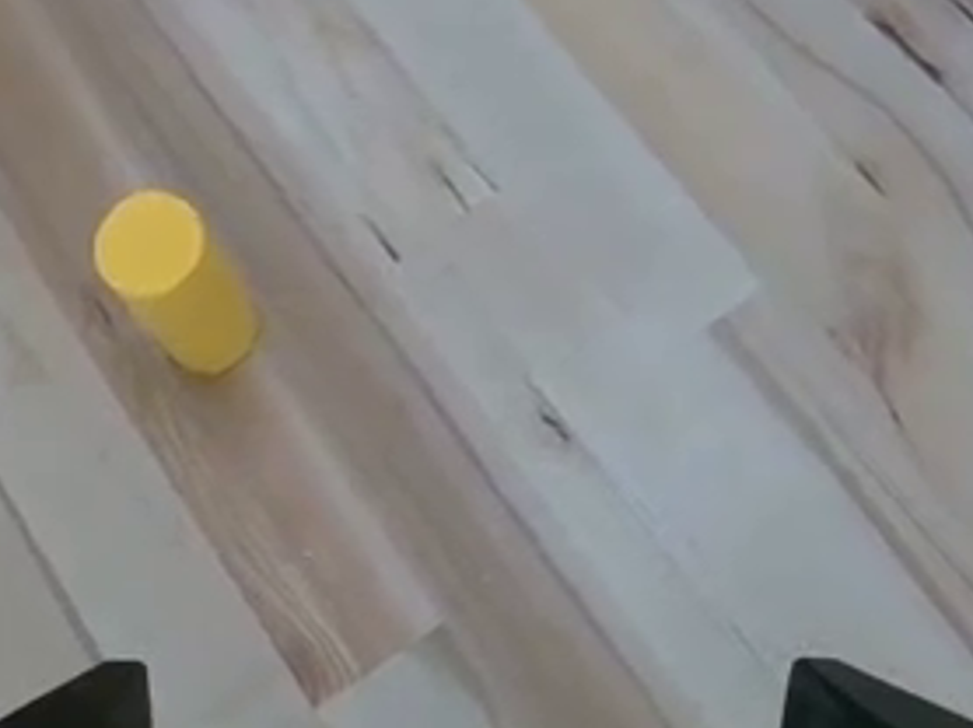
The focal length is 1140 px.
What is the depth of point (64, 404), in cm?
35.0
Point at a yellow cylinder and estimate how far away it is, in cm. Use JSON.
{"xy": [159, 260], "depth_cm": 28.9}
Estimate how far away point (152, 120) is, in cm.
36.6
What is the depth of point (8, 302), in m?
0.360
